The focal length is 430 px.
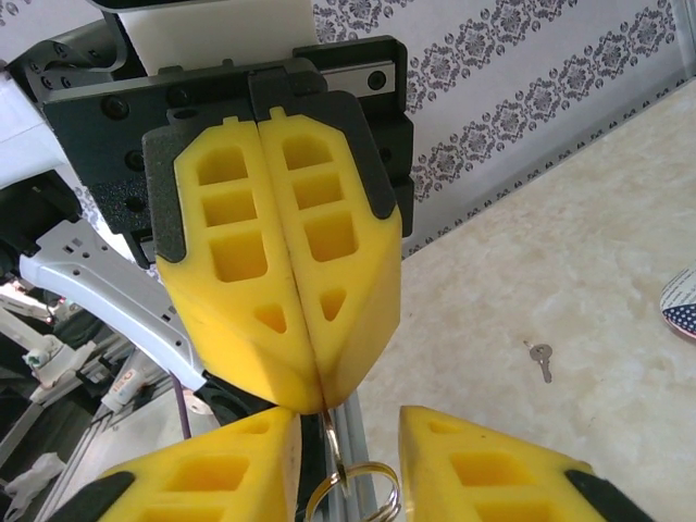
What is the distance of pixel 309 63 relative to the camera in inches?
4.68

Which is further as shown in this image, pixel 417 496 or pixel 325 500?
pixel 325 500

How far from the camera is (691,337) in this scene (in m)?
0.333

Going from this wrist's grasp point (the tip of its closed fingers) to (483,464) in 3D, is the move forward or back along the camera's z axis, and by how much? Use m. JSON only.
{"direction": "back", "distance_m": 0.021}

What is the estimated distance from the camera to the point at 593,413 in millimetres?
331

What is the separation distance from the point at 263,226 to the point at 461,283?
49.2cm

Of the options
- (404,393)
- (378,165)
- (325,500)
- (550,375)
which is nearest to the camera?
(378,165)

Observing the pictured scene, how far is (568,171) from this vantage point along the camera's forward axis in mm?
609

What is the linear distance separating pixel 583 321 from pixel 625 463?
0.463ft

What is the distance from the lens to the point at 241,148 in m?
0.098

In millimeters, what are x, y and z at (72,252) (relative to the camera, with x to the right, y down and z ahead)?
(-252, -12, 388)

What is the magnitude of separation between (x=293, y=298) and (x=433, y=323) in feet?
1.512

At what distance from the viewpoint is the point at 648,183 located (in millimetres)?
495

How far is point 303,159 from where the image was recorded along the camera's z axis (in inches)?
4.10

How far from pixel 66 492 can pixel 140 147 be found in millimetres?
858

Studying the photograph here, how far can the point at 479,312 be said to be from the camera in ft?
1.615

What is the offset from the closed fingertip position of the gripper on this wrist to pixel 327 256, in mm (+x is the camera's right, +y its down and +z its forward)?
(-5, -37, 1)

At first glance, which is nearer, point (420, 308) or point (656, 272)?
point (656, 272)

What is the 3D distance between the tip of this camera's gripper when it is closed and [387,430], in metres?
0.370

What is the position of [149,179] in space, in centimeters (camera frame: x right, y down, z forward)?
(-4.4, -1.9, 9.4)

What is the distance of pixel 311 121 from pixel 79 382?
4.529ft

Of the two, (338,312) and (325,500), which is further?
(325,500)

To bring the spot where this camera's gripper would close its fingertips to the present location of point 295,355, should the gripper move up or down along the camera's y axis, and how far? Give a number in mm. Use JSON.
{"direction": "up", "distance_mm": 19}

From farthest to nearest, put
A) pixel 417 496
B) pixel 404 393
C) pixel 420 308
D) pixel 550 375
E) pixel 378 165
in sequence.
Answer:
pixel 420 308, pixel 404 393, pixel 550 375, pixel 378 165, pixel 417 496

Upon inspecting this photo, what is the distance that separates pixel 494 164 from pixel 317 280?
2.294ft

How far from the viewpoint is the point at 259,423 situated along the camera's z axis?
0.081 metres

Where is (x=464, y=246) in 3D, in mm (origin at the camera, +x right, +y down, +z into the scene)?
(168, -28, 615)
